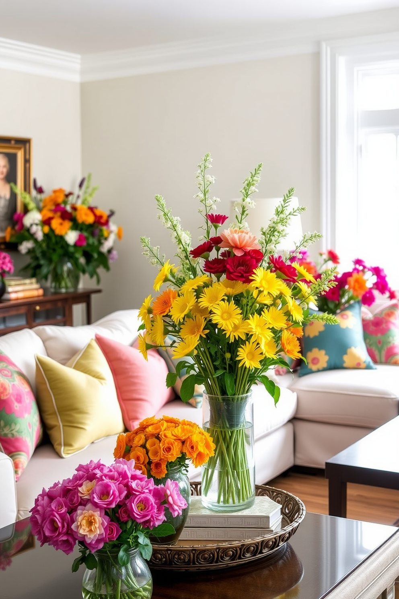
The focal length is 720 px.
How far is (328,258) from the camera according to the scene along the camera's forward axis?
4570 mm

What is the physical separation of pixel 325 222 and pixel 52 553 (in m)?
3.55

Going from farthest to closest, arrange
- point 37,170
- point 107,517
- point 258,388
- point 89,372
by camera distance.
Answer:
point 37,170, point 258,388, point 89,372, point 107,517

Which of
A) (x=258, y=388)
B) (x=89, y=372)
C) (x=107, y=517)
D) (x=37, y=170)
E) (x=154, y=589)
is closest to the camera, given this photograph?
(x=107, y=517)

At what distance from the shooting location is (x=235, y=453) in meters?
1.61

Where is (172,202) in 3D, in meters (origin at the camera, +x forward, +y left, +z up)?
(5.45, 0.20, 0.73)

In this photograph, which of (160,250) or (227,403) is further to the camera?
(160,250)

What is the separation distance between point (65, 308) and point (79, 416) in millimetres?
2597

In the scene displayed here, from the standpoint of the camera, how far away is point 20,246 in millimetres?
5176

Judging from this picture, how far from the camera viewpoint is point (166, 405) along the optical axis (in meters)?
3.37

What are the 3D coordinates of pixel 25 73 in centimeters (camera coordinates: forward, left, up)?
(533, 128, 166)

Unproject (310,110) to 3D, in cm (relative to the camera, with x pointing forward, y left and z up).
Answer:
(484, -74, 127)

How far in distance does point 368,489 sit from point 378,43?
273cm

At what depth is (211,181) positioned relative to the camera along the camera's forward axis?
1.57 metres

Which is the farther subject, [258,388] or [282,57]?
[282,57]

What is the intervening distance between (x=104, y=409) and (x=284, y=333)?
1.41 m

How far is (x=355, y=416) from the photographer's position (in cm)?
364

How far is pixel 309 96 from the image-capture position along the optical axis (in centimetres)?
483

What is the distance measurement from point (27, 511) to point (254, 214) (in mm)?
2481

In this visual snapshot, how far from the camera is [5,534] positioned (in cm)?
179

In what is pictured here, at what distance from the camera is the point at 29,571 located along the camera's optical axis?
5.14 ft

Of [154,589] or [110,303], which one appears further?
[110,303]

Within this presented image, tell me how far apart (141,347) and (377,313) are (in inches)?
112
